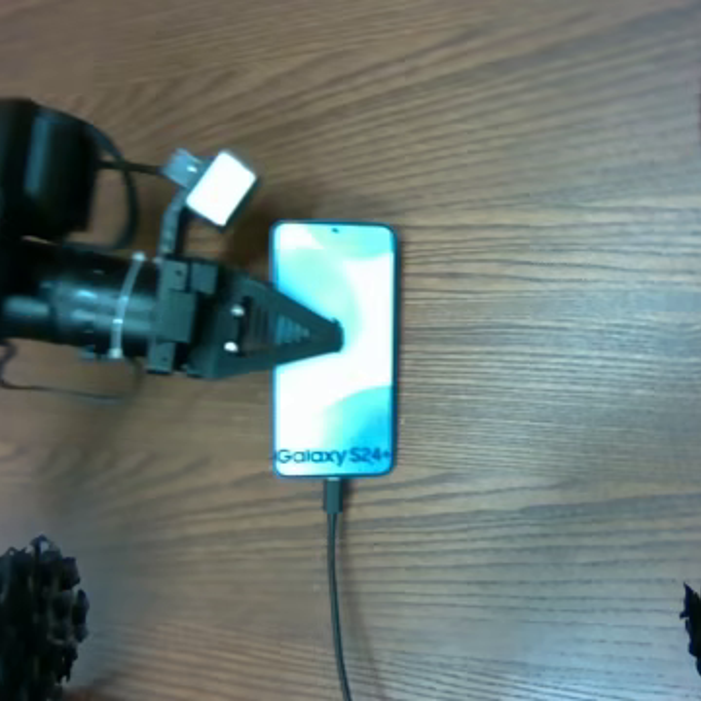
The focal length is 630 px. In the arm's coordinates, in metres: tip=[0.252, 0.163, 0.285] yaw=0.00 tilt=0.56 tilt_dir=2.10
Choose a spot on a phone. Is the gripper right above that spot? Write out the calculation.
Phone: pixel (335, 405)
Spot straight below the gripper: (552, 432)
Error right in the picture ≈ -0.132 m
Error up in the picture ≈ 0.013 m
Picture right, in the arm's axes = (cos(yaw), sin(yaw)) = (cos(0.00), sin(0.00)) = (1.000, 0.000)
Picture up, in the arm's axes = (-sin(yaw), cos(yaw)) = (0.000, 1.000)
Move = error right × picture right + error up × picture up = -0.132 × (1.000, 0.000) + 0.013 × (0.000, 1.000) = (-0.132, 0.013) m
Target = tip + move = (0.252, 0.163) + (-0.132, 0.013) = (0.120, 0.176) m
Distance to move = √((-0.132)² + 0.013²) = 0.133 m
Lined up (within 0.02 m)? 0.133 ≥ 0.02, so no
